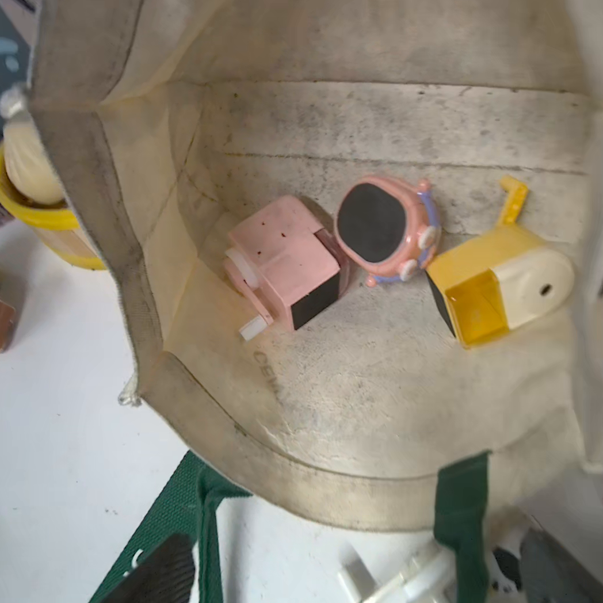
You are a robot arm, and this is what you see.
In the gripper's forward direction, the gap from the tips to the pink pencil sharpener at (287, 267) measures 20.3 centimetres.
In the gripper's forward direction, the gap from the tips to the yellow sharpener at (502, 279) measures 18.0 centimetres.
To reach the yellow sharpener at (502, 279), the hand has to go right.
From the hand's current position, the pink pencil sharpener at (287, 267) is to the left.
